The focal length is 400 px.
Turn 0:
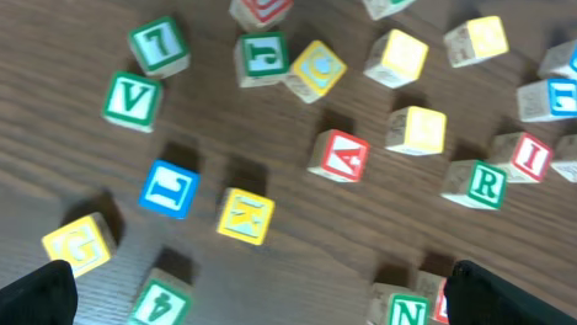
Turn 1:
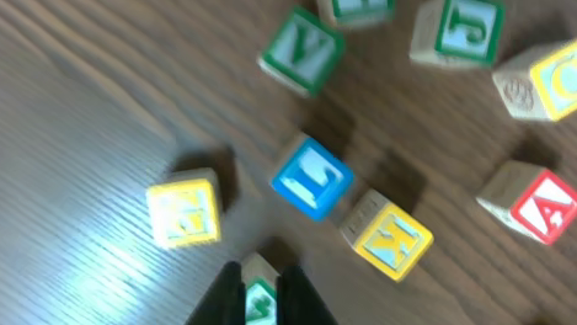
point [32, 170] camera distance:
208 mm.
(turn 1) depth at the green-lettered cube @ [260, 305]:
202 mm.
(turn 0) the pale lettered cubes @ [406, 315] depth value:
286 mm.
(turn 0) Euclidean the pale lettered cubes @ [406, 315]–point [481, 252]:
98 mm.
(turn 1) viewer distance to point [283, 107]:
218 mm.
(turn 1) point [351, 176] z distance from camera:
197 mm.
